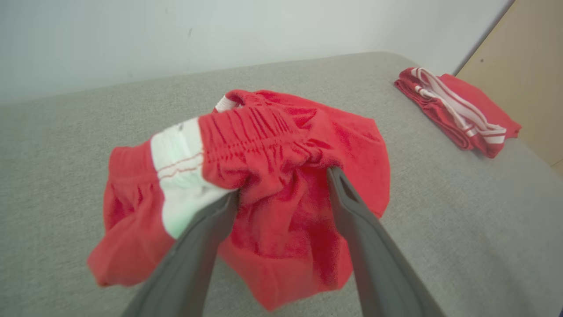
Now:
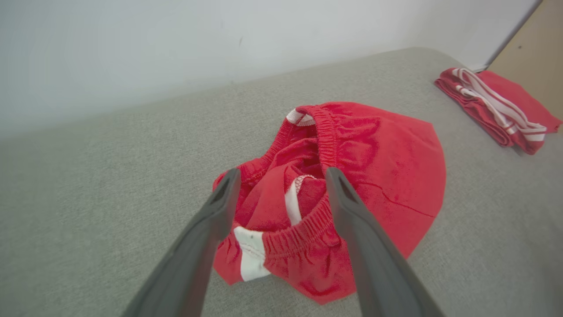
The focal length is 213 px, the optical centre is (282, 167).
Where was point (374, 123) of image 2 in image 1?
[309, 114]
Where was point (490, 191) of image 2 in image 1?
[448, 197]
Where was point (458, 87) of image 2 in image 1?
[417, 87]
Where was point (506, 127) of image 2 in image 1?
[466, 130]
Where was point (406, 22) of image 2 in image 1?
[372, 27]
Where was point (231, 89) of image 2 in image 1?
[166, 80]
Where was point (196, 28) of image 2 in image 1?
[135, 14]
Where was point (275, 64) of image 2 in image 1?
[232, 61]
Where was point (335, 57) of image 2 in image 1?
[299, 58]
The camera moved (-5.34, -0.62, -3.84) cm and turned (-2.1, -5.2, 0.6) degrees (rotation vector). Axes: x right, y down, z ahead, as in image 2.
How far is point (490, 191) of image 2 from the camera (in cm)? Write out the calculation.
Same point in image 1: (448, 197)
Lens distortion: too large to triangulate
Estimated depth ≈ 25.2 cm
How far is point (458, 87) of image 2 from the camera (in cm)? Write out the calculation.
Same point in image 1: (417, 87)
Lens distortion: too large to triangulate
Estimated depth ≈ 34.5 cm
